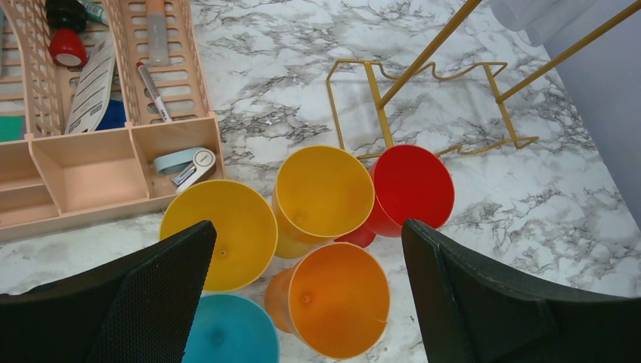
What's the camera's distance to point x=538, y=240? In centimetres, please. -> 53.2 cm
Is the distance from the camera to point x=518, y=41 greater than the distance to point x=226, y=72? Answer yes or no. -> yes
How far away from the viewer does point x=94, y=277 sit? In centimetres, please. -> 8.0 cm
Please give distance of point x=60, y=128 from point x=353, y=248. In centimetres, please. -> 35.8 cm
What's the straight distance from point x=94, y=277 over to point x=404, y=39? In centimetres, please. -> 62.5 cm
